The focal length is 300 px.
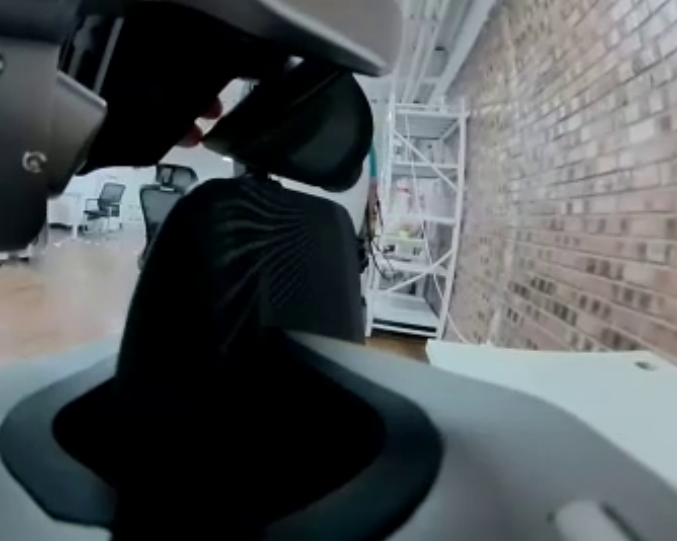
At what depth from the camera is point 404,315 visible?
293.3 centimetres

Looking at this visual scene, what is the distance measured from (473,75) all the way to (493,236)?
1.25m

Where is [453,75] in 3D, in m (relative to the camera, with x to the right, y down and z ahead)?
(1.219, -1.742, 2.657)

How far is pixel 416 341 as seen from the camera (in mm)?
2694

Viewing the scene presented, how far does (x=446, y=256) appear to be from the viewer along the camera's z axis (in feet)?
8.30

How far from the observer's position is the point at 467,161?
2377 millimetres

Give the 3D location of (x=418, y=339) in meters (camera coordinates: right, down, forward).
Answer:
(0.665, 0.572, 2.732)

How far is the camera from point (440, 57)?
9.599ft

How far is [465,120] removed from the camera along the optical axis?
2313 millimetres

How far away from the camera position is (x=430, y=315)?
296.4cm

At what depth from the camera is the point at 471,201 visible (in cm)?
227.7

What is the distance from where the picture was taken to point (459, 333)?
2268 millimetres

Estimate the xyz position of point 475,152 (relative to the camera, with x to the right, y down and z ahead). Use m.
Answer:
(1.026, -0.780, 2.176)

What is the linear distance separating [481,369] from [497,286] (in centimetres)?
127.9
